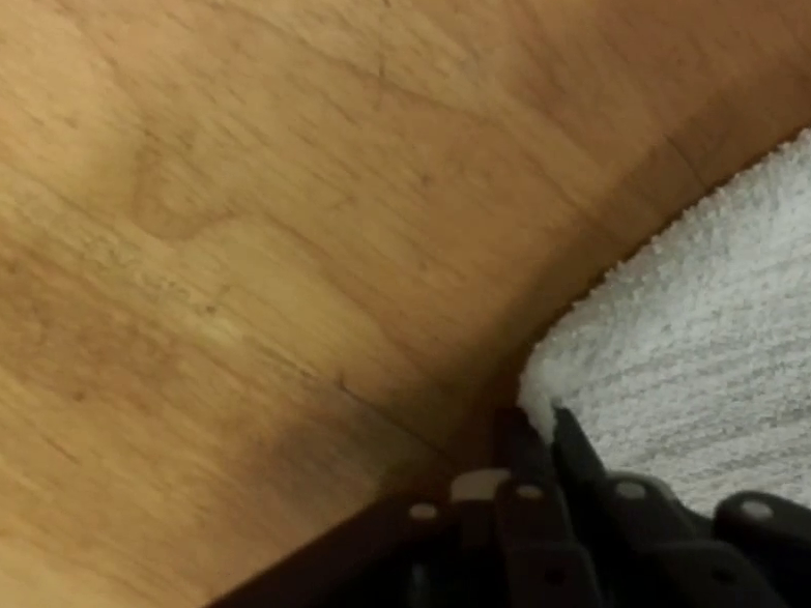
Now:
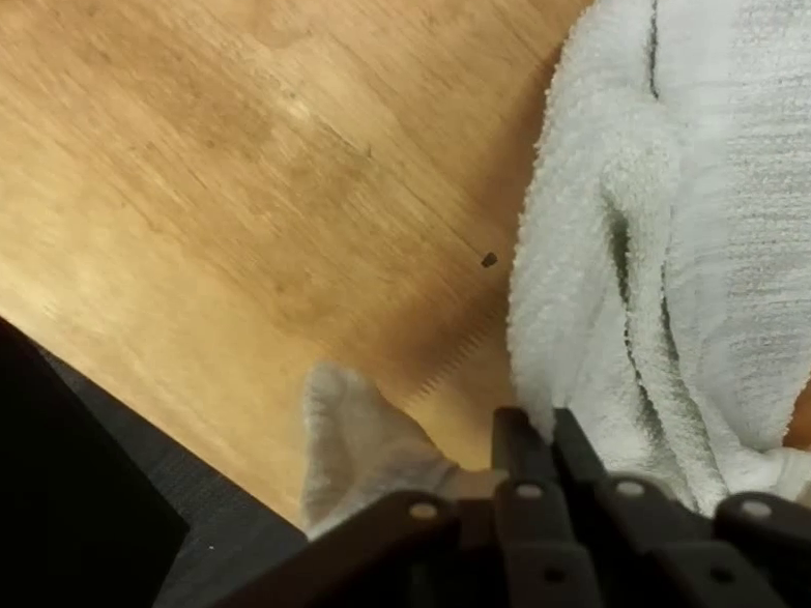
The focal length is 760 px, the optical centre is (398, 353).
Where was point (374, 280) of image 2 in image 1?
hidden
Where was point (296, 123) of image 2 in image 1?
[220, 351]
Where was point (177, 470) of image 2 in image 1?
out of view
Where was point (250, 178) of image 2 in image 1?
[150, 441]
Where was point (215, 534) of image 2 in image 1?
out of view
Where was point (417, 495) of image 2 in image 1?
on the gripper
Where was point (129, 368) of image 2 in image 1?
out of view
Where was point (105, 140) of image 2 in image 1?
out of view
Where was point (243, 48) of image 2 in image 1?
[122, 244]
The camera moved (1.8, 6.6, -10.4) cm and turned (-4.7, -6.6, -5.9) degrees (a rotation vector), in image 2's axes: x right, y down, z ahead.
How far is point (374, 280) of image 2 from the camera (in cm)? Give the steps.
Match in image 1: hidden, so can't triangulate
Estimated depth ≈ 29.9 cm
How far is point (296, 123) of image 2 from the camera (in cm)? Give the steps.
Match in image 1: (220, 351)
Lens distortion: small
Without the rotation = (220, 351) rotated by (4.7, 6.6, 5.9) degrees = (314, 276)
Shift in y = 276 - 123 = 153 px
Pixels from centre = 276 - 353 = -77 px
Depth = (focal length × move down - pixels from centre × move ahead) / shift = (760 × 6.6 - (-77) × (-10.4)) / 153 = (5016 - 800.8) / 153 = 4215.2 / 153 = 27.6 cm
